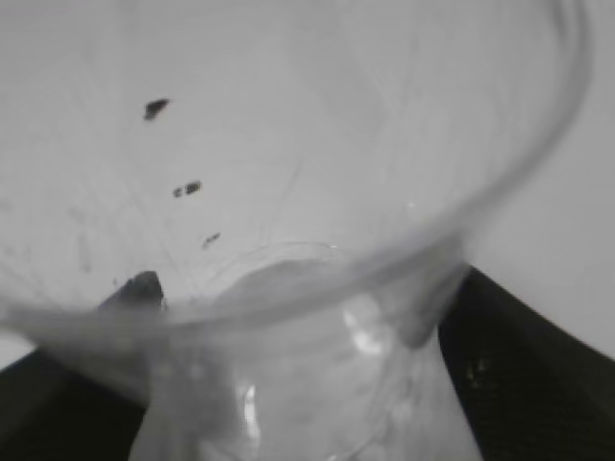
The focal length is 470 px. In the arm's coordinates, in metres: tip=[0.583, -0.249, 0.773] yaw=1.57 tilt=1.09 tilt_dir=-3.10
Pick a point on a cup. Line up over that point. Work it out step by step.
Cup: pixel (288, 191)
Where the gripper would land: (305, 317)
Error right in the picture ~ -0.005 m
Error up in the picture ~ 0.043 m
Picture right, in the arm's axes = (cos(yaw), sin(yaw)) = (cos(1.57), sin(1.57)) = (0.001, 1.000)
Picture up, in the arm's axes = (-sin(yaw), cos(yaw)) = (-1.000, 0.001)
Move = error right * picture right + error up * picture up = -0.005 * (0.001, 1.000) + 0.043 * (-1.000, 0.001) = (-0.043, -0.005) m
Goal = tip + move = (0.583, -0.249) + (-0.043, -0.005) = (0.540, -0.254) m
Distance to move = sqrt((-0.043)**2 + (-0.005)**2) = 0.043 m
Lined up before moving (within 0.02 m)? 0.043 >= 0.02, so no
